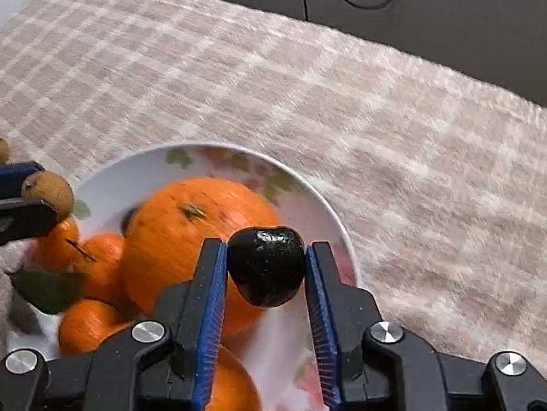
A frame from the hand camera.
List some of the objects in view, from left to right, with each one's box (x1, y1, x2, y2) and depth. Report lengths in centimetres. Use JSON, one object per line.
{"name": "large orange fruit", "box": [57, 298, 129, 355], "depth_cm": 16.5}
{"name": "large orange fruit", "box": [70, 232, 125, 304], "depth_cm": 18.9}
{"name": "large orange fruit", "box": [122, 178, 281, 337], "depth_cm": 16.3}

